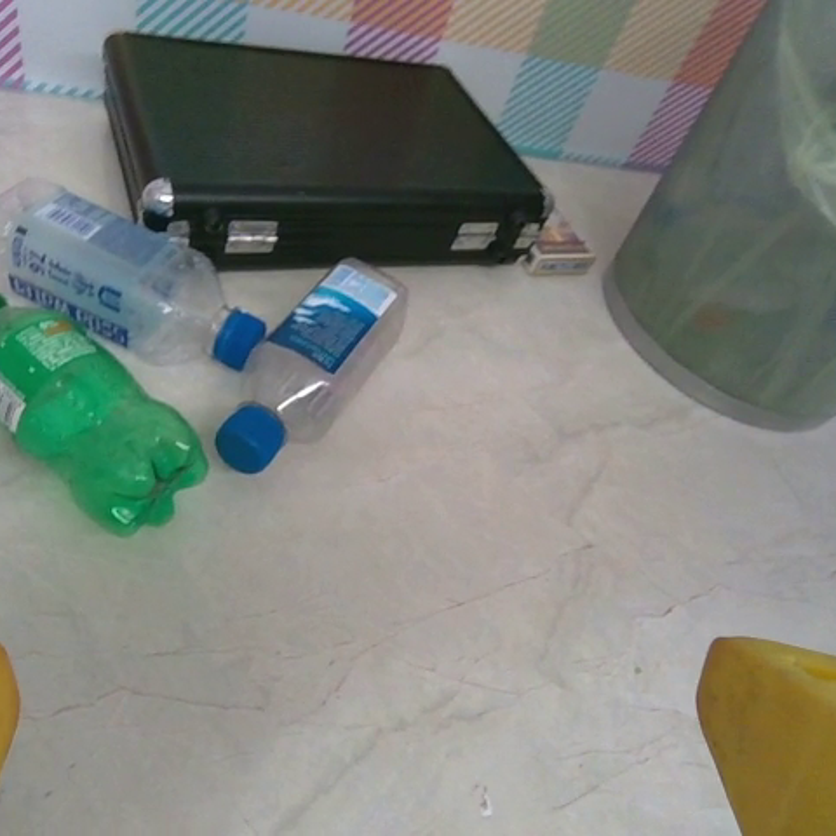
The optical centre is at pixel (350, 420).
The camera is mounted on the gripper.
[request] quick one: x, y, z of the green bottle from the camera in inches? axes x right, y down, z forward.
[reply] (-4.8, -0.1, 11.8)
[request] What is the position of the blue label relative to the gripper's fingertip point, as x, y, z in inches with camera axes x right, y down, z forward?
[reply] (-4.8, -4.4, 10.5)
